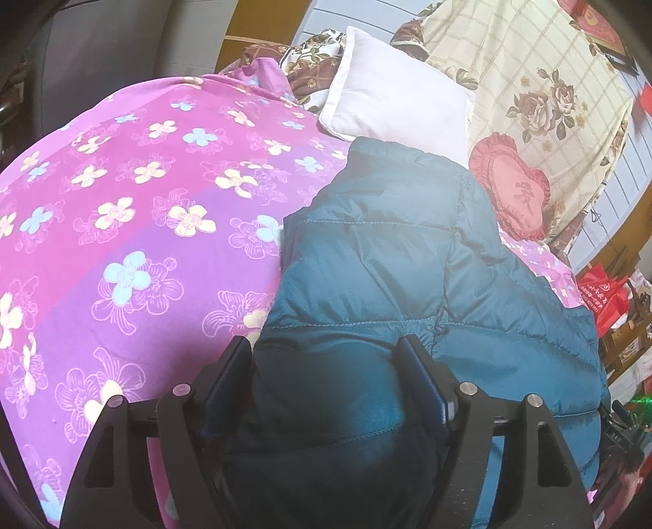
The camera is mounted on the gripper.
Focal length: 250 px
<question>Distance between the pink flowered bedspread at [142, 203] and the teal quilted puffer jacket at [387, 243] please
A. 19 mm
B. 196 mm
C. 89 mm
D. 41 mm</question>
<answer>B.</answer>
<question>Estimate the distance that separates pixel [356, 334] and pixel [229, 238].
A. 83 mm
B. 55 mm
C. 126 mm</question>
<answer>C.</answer>
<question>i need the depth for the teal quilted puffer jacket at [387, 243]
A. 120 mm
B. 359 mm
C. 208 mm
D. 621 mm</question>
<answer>A.</answer>
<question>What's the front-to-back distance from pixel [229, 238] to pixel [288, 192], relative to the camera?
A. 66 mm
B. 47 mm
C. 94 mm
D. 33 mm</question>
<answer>A.</answer>
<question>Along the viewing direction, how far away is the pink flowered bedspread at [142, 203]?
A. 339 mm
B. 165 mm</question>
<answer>B.</answer>
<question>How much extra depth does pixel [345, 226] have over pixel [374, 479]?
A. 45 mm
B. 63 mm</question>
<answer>B.</answer>
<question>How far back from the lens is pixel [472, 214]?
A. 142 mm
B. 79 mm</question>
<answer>A.</answer>
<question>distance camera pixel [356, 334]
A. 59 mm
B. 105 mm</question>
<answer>B.</answer>
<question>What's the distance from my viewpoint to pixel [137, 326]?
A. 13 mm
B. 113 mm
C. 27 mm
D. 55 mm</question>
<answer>B.</answer>
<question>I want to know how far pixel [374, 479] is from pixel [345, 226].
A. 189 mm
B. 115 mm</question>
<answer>B.</answer>
